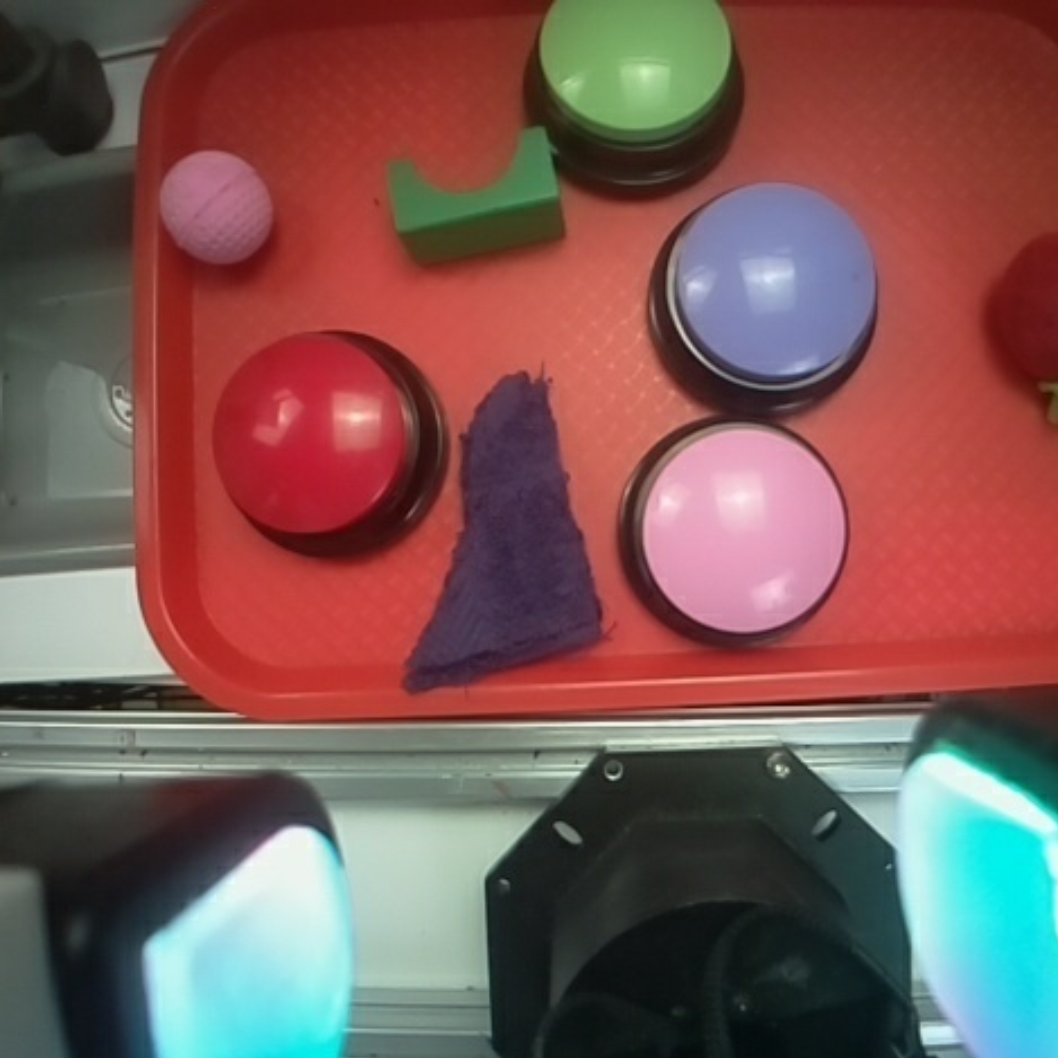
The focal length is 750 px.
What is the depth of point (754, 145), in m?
0.29
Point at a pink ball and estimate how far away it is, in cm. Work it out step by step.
Location: (215, 201)
Opposite edges: (174, 165), (259, 250)
Apparent size = sqrt((259 - 174)**2 + (250 - 165)**2) = 120 px
True size ~ 4.1 cm
Depth = focal length * true size / apparent size = 750 * 4.1 / 120 = 25.6 cm
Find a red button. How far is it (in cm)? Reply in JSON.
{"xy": [319, 436], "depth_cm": 24.9}
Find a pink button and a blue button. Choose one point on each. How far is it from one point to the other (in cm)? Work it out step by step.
Pink button: at (738, 526), depth ~ 25.1 cm
Blue button: at (772, 287), depth ~ 25.3 cm
Gap across the image ~ 8.3 cm
Depth gap = 25.3 - 25.1 = 0.2 cm
Distance = sqrt(gap across the image**2 + depth gap**2) = sqrt(8.3**2 + 0.2**2) = 8.3 cm
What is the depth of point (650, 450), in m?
0.27
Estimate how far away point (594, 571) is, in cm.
28.0
